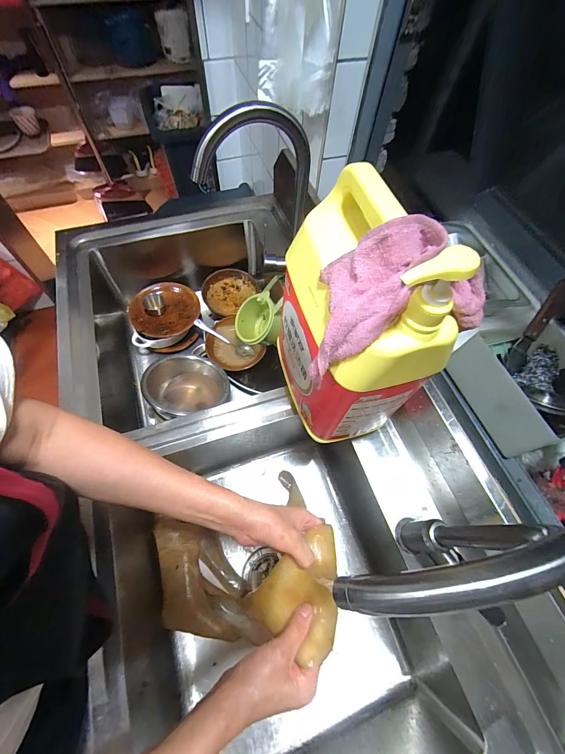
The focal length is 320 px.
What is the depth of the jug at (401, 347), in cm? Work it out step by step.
Edge pixels: (473, 249), (314, 441)
Real size: about 32.8 cm
Size in pixels = sqrt((473 - 314)^2 + (441 - 249)^2) = 249 px
Depth = focal length * real size / size in pixels = 320 * 32.8 / 249 = 42.2 cm
